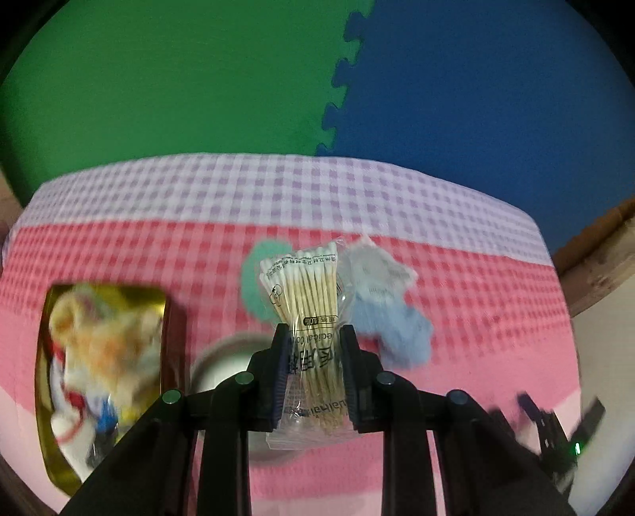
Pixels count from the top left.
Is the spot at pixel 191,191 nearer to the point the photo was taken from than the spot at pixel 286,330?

No.

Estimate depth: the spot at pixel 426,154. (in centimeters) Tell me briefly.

Looks like 35.4 cm.

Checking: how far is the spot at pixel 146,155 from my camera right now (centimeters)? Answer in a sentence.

It's about 30.6 cm away.

